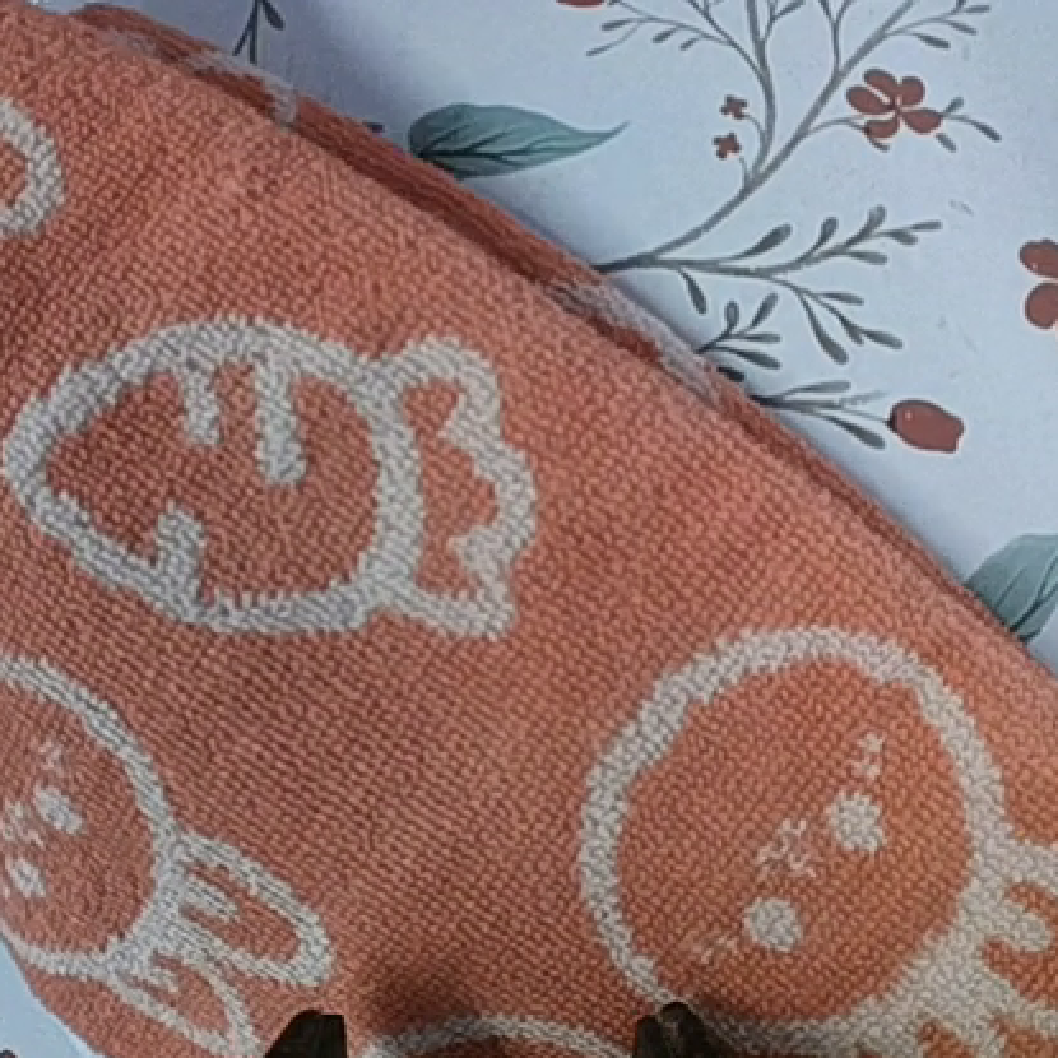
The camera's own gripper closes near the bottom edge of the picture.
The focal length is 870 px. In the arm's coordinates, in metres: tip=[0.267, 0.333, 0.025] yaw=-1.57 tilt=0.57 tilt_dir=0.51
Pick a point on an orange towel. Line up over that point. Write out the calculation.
Orange towel: pixel (363, 638)
Spot straight below the gripper: (500, 1031)
Error right in the image ≈ -0.014 m
Error up in the image ≈ 0.049 m
Image right, in the arm's axes = (cos(yaw), sin(yaw)) = (cos(-1.57), sin(-1.57)) = (0.001, -1.000)
Image up, in the arm's axes = (-sin(yaw), cos(yaw)) = (1.000, 0.001)
Move = error right × image right + error up × image up = -0.014 × (0.001, -1.000) + 0.049 × (1.000, 0.001) = (0.049, 0.014) m
Target = tip + move = (0.267, 0.333) + (0.049, 0.014) = (0.316, 0.347) m
Distance to move = √(0.049² + 0.014²) = 0.051 m
Lined up before moving (within 0.02 m)? 0.051 ≥ 0.02, so no
